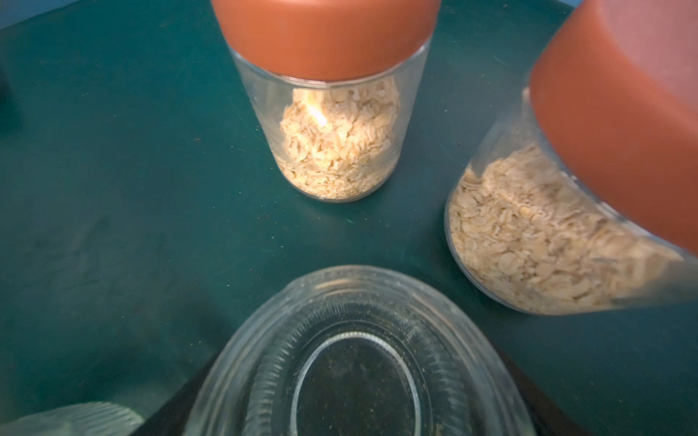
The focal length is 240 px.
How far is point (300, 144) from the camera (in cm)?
11.5
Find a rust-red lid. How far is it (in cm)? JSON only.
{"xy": [316, 40], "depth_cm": 7.2}
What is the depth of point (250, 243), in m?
0.148
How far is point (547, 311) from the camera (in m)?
0.110
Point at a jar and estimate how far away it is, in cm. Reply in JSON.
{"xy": [573, 203], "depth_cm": 6.7}
